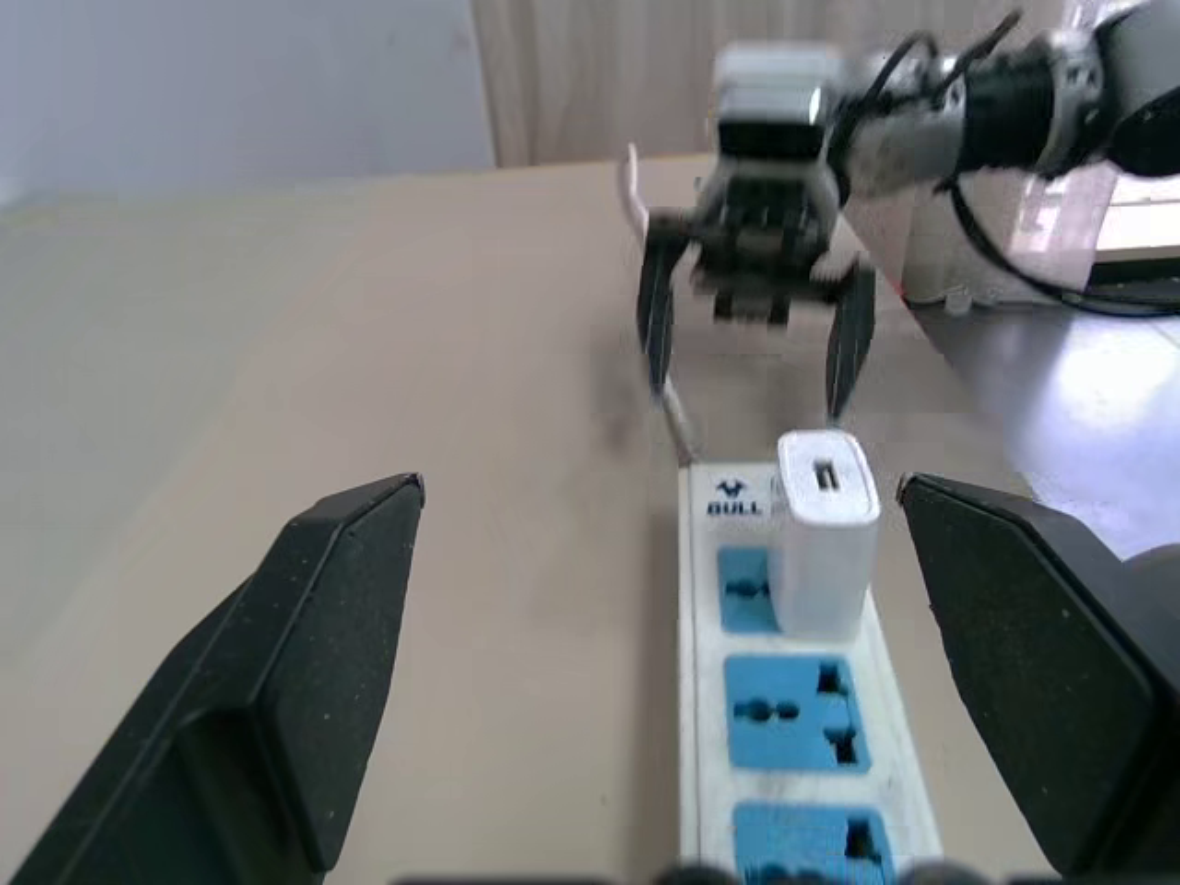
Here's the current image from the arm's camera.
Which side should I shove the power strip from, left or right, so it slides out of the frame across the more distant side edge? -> right
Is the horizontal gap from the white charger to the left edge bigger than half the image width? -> yes
